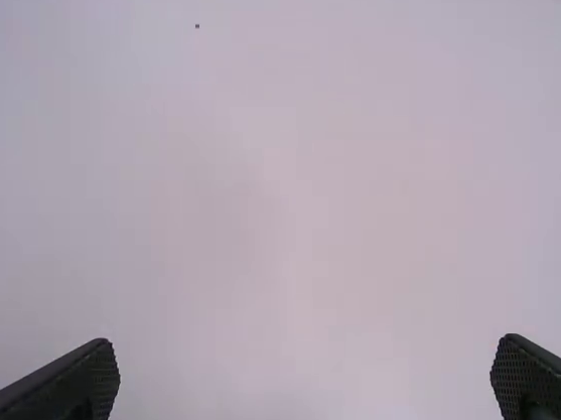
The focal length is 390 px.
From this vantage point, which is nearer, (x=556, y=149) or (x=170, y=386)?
(x=170, y=386)

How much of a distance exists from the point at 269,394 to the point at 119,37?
20.4 cm

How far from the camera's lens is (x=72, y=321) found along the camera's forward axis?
0.151 metres

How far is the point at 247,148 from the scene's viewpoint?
0.702ft

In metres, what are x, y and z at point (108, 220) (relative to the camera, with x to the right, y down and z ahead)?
(-0.074, 0.004, 0.174)

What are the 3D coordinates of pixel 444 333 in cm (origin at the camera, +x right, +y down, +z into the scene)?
(8.3, 6.3, 19.2)

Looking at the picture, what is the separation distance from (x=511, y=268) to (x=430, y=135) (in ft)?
0.329

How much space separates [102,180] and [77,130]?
3.0 centimetres

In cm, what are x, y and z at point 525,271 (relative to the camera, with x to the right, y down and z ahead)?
(14.9, 3.7, 22.9)

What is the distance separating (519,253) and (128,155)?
231 mm

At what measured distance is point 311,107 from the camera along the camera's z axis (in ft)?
0.800

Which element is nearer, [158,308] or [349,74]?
[158,308]

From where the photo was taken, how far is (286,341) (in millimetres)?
169

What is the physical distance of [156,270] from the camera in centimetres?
16.9

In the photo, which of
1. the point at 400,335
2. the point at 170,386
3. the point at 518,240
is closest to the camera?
the point at 170,386

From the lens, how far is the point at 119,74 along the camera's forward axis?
0.215 meters

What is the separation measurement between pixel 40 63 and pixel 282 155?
0.129 metres

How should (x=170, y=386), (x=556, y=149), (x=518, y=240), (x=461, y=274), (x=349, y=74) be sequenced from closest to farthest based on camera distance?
(x=170, y=386), (x=461, y=274), (x=518, y=240), (x=349, y=74), (x=556, y=149)

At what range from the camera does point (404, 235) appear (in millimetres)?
216

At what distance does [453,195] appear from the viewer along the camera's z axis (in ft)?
0.794

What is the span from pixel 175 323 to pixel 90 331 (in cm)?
3.1

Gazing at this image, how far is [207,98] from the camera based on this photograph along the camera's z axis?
22.4 centimetres

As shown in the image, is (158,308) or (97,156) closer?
(158,308)
